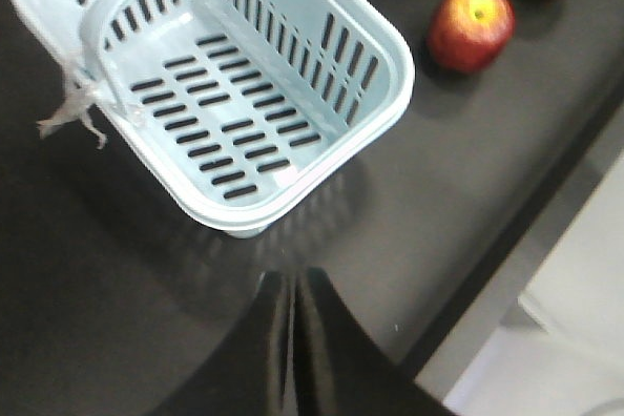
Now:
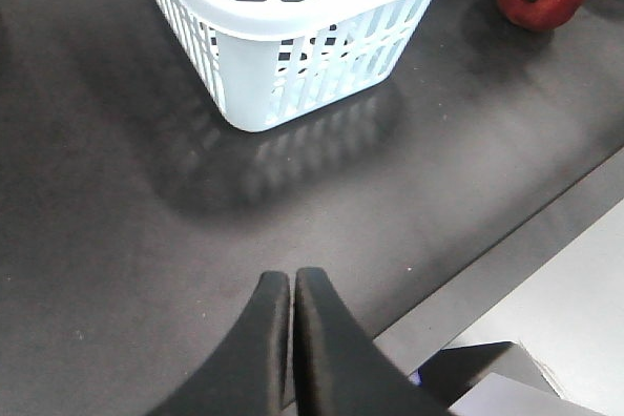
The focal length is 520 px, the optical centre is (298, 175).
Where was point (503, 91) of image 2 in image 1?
[448, 142]
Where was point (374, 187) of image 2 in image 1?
[356, 260]
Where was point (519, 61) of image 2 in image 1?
[457, 107]
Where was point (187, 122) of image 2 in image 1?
[192, 238]
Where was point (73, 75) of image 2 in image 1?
[85, 217]
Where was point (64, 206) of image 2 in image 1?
[114, 340]
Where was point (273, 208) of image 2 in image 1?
hidden
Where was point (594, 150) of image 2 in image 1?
[528, 182]
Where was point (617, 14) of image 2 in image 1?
[537, 36]
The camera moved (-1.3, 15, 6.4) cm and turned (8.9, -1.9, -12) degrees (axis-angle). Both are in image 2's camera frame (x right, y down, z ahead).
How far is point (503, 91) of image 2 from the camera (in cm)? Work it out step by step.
In image 1: (448, 142)
Lens distortion: small
With the camera's turn undone = (448, 142) rotated by (-8.9, 1.9, 12) degrees = (463, 257)
Disparity in y = 257 - 91 = 166 px
Pixels from centre = 257 - 175 = 82 px
Depth = (focal length · move down - pixels from centre · move ahead) / disparity = (520 · 15 - 82 · 6.4) / 166 = (7800 - 524.8) / 166 = 7275.2 / 166 = 43.8 cm
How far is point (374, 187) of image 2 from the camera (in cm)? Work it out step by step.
In image 1: (356, 260)
Lens distortion: small
With the camera's turn undone = (356, 260) rotated by (-8.9, 1.9, 12) degrees = (348, 358)
Disparity in y = 358 - 187 = 171 px
Pixels from centre = 358 - 175 = 183 px
Depth = (focal length · move down - pixels from centre · move ahead) / disparity = (520 · 15 - 183 · 6.4) / 171 = (7800 - 1171.2) / 171 = 6628.8 / 171 = 38.8 cm
